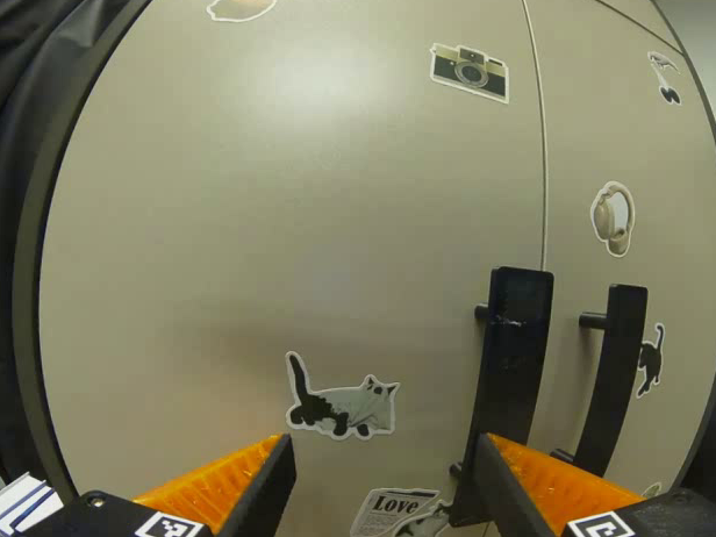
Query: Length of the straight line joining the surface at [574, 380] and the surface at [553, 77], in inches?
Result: Around 8.1 inches
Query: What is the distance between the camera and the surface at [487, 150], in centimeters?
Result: Around 16.6 centimeters
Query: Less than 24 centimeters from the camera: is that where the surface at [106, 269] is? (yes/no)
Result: Yes
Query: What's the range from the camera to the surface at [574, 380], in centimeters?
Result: Around 17.3 centimeters
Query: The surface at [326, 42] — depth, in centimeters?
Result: Around 15.3 centimeters
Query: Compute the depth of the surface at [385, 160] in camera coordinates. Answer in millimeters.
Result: Around 157 millimeters
